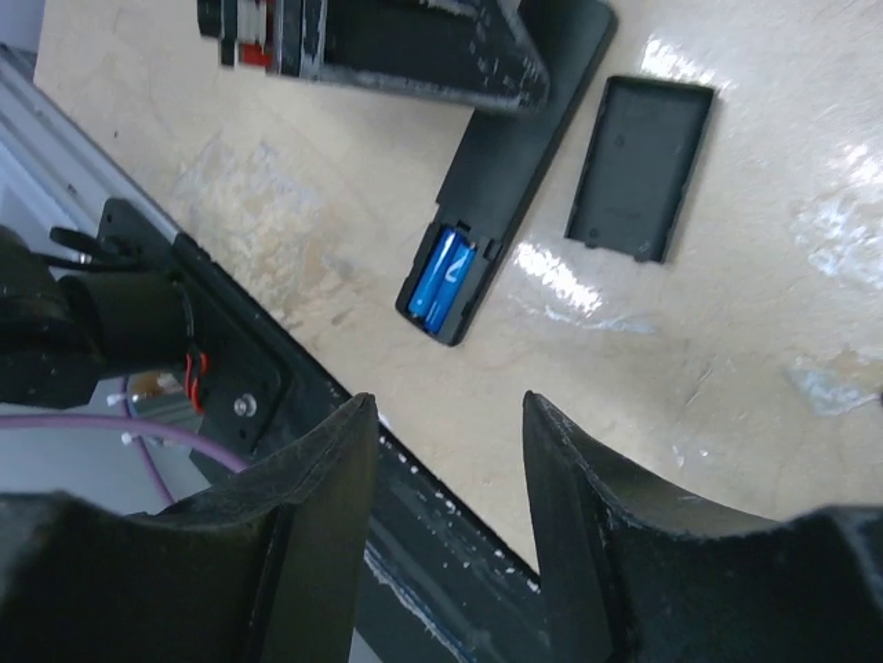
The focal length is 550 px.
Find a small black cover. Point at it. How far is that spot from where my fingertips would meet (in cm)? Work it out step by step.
Where the fingertips would meet: pixel (447, 405), depth ≈ 14.9 cm
Small black cover: pixel (651, 120), depth ≈ 19.4 cm
Forward = object depth − fingertip depth = 19.4 − 14.9 = 4.5 cm
Right of the fingertips ≈ 7.3 cm
Down from the fingertips ≈ -9.7 cm
Straight-line distance = √(forward² + right² + down²) = √(4.5² + 7.3² + (-9.7)²) = 12.9 cm
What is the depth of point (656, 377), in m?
0.212
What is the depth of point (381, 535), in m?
0.293
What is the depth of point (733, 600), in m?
0.044
